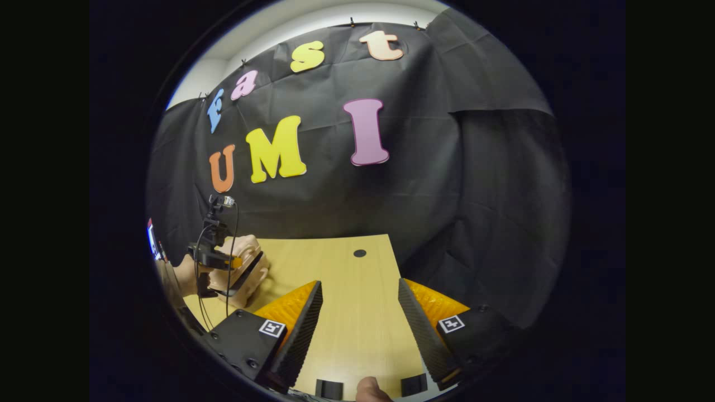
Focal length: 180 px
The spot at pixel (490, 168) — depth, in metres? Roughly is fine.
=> ~0.59 m
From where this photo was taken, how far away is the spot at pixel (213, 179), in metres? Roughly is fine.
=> ~0.84 m
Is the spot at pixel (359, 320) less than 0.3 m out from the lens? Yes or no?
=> no
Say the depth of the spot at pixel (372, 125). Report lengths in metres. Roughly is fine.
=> ~0.69 m
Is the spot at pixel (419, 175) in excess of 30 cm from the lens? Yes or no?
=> yes
